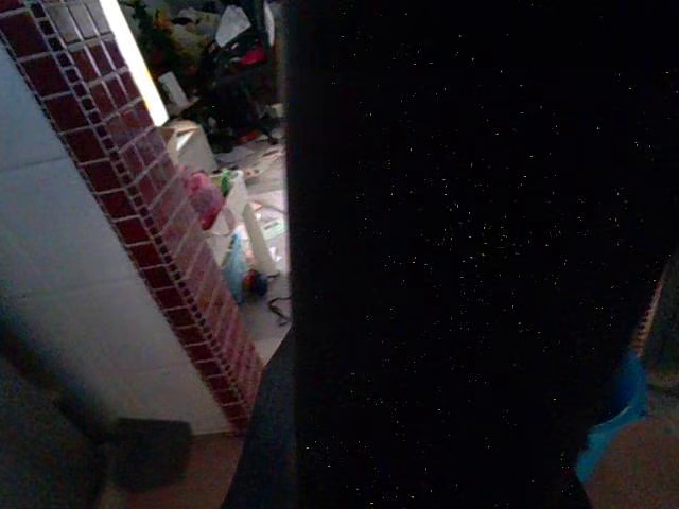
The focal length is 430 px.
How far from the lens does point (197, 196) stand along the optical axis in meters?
1.02

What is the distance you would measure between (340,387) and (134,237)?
709 mm

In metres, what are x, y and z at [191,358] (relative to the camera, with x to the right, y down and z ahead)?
(-0.296, 0.213, 0.862)

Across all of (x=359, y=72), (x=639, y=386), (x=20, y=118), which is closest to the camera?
(x=359, y=72)

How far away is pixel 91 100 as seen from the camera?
22.88 inches

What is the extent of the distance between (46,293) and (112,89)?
1.288ft

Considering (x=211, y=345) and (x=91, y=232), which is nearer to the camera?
(x=91, y=232)

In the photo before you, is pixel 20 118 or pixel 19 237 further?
pixel 19 237

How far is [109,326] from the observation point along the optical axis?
82.5 centimetres

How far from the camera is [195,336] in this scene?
822mm

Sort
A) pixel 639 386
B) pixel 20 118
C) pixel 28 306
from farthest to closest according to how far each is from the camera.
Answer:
1. pixel 28 306
2. pixel 639 386
3. pixel 20 118

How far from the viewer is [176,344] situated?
849 millimetres

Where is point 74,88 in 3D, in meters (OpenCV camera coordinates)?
(-0.347, -0.214, 0.566)

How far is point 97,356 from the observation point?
882 mm

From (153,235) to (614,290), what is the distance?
2.362 ft

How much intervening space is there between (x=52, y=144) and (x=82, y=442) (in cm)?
61.6

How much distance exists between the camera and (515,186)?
52 millimetres

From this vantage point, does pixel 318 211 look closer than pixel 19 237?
Yes

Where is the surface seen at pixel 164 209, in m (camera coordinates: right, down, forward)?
(-0.296, -0.072, 0.731)

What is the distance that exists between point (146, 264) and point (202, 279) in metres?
0.13

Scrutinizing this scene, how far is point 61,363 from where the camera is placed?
2.935 feet

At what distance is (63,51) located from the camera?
0.55 meters

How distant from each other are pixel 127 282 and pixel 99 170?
0.22 meters
